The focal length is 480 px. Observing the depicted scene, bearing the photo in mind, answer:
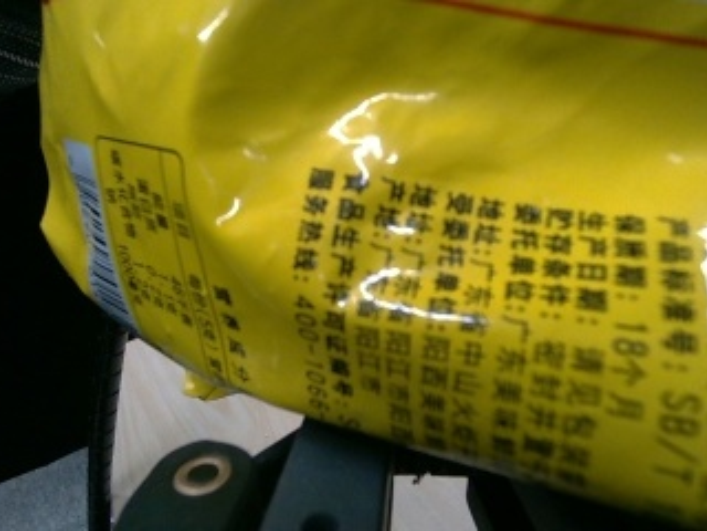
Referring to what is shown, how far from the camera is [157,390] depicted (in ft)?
1.107

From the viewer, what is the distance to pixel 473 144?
0.190 feet

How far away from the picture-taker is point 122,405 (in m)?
0.327

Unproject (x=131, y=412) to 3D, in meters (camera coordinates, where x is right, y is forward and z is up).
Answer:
(-0.147, 0.318, -0.097)

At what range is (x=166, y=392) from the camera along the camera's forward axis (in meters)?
0.331

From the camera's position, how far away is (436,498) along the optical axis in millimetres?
213

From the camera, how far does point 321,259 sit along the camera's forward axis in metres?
0.059

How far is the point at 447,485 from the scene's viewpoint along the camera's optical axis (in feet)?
0.717

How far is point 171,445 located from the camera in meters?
0.282

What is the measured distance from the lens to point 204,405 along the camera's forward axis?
0.311 m
